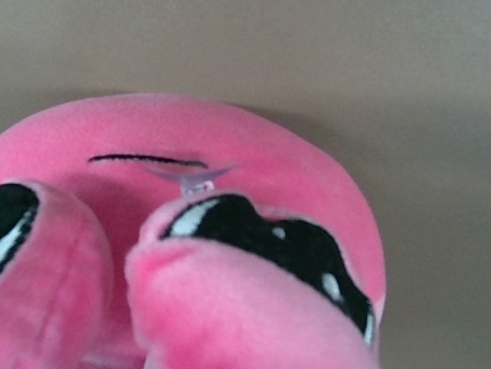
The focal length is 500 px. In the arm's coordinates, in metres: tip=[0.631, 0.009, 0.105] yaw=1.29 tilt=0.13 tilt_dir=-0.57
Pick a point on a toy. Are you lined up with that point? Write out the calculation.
Toy: at (147, 275)
Where the gripper would land: (181, 345)
Gap right in the picture ≈ -0.001 m
Gap up in the picture ≈ 0.051 m
Picture right, in the arm's axes = (cos(yaw), sin(yaw)) = (cos(1.29), sin(1.29)) = (0.277, 0.961)
Picture up, in the arm's axes = (-sin(yaw), cos(yaw)) = (-0.961, 0.277)
Move = gap right × picture right + gap up × picture up = -0.001 × (0.277, 0.961) + 0.051 × (-0.961, 0.277) = (-0.049, 0.013) m
Goal = tip + move = (0.631, 0.009) + (-0.049, 0.013) = (0.582, 0.022) m
Length of the move = √((-0.049)² + 0.013²) = 0.051 m
Lined up (within 0.02 m)? 0.051 ≥ 0.02, so no
